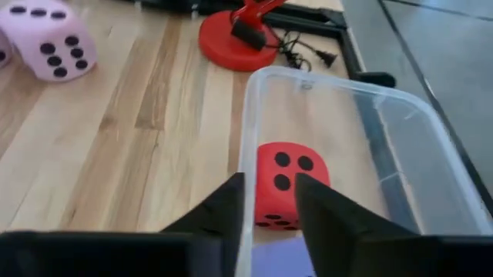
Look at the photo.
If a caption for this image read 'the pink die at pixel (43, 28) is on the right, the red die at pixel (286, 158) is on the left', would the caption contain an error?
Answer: yes
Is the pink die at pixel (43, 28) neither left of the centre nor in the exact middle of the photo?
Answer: no
